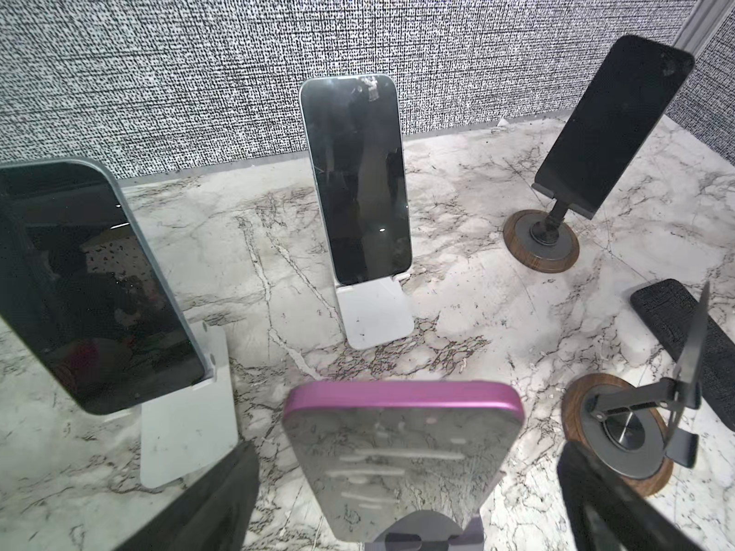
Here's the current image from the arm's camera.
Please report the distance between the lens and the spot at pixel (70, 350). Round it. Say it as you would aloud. Twenty centimetres.
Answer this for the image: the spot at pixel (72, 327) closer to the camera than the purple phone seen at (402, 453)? No.
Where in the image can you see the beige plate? Not found.
